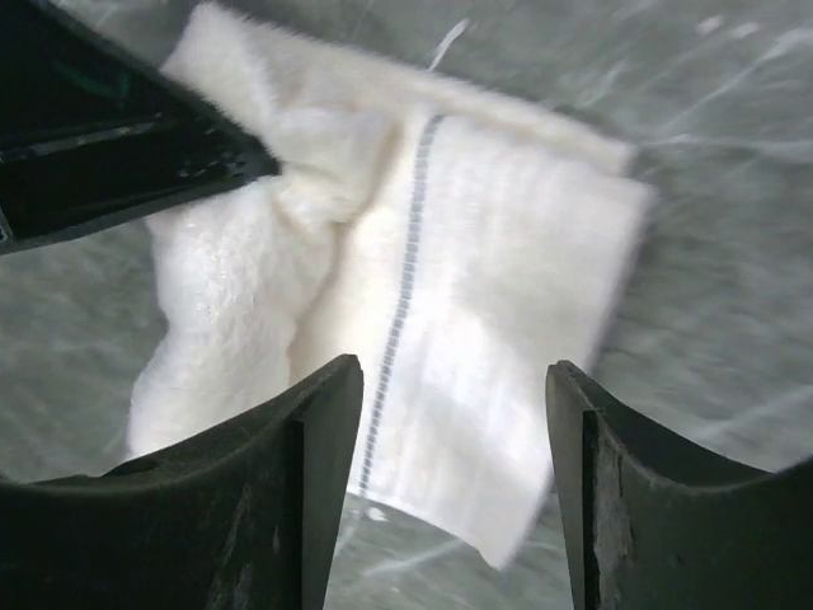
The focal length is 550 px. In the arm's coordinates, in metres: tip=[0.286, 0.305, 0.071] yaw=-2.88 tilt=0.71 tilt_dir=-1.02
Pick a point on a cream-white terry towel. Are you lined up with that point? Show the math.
Cream-white terry towel: pixel (482, 200)
Going straight down, the gripper lands at: (492, 328)
Gap right in the picture ≈ -0.002 m
Gap up in the picture ≈ 0.045 m
Picture right, in the arm's axes = (cos(yaw), sin(yaw)) = (cos(-2.88), sin(-2.88)) = (-0.966, -0.259)
Picture up, in the arm's axes = (-sin(yaw), cos(yaw)) = (0.259, -0.966)
Move = gap right · picture right + gap up · picture up = -0.002 · (-0.966, -0.259) + 0.045 · (0.259, -0.966) = (0.014, -0.043) m
Goal = tip + move = (0.286, 0.305) + (0.014, -0.043) = (0.300, 0.262) m
Distance to move = √(0.014² + (-0.043)²) = 0.045 m
Lined up (within 0.02 m)? 0.045 ≥ 0.02, so no
